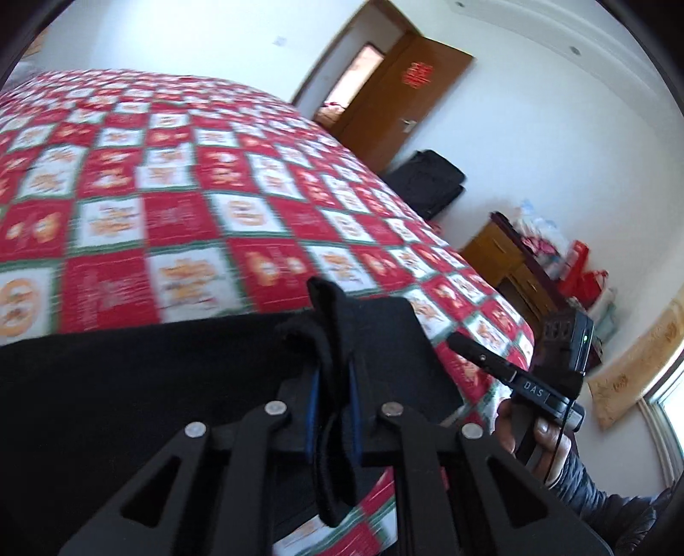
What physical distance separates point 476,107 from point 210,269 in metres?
2.642

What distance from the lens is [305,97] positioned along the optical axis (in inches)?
130.56

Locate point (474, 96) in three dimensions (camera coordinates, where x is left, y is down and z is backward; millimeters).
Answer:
(-1314, -1827, -1661)

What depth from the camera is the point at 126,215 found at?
196 millimetres

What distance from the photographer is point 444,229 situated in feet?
6.939

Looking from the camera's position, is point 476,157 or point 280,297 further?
point 476,157

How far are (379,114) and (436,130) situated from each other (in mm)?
632

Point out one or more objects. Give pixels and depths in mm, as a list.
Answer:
- black bag [427,184]: 2017 mm
- black pants [127,385]: 110 mm
- wooden cabinet [504,261]: 1307 mm
- brown door [396,110]: 2095 mm

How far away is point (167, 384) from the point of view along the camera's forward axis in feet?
0.415

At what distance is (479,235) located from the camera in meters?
1.406

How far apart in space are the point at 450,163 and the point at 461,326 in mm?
2172

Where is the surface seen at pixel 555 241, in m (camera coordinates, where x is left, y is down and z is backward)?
(-1.327, -0.302, -1.130)

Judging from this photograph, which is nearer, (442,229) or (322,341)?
(322,341)

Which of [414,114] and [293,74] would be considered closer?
[293,74]

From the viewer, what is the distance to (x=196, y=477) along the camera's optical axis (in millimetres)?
48

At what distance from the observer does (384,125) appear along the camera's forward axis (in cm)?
222.2

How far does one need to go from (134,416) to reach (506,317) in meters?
0.568

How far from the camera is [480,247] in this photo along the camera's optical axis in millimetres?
1404
